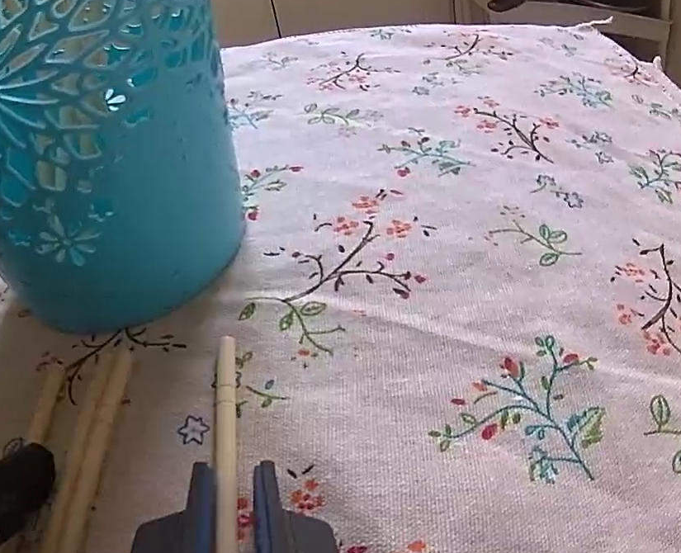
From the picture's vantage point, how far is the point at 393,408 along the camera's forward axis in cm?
13.5

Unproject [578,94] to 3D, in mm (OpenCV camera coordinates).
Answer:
(141, -108, 261)

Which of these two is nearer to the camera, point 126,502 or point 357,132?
point 126,502

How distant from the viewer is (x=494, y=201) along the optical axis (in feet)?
0.642

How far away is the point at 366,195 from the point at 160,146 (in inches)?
3.62

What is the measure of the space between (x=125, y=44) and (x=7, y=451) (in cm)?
12.8

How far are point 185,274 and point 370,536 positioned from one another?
0.335ft

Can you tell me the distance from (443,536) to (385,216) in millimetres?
119

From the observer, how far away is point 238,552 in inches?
4.25

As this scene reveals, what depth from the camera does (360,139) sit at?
0.236 meters

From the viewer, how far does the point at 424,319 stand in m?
0.157

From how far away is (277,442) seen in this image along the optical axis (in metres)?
0.130

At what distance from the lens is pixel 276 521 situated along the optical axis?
91 mm

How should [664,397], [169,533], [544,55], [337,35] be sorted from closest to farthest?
1. [169,533]
2. [664,397]
3. [544,55]
4. [337,35]

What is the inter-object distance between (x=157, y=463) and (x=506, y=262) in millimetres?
130

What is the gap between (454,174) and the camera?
210mm

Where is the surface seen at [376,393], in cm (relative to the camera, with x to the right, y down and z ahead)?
(1.1, 3.2, 13.9)

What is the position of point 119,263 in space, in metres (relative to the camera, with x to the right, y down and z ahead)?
(-0.067, -0.005, 0.146)

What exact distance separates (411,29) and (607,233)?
232mm

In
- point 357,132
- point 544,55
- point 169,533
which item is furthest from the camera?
point 544,55

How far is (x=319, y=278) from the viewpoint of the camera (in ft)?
0.568

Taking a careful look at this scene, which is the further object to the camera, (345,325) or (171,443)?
(345,325)

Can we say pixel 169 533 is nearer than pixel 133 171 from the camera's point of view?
Yes
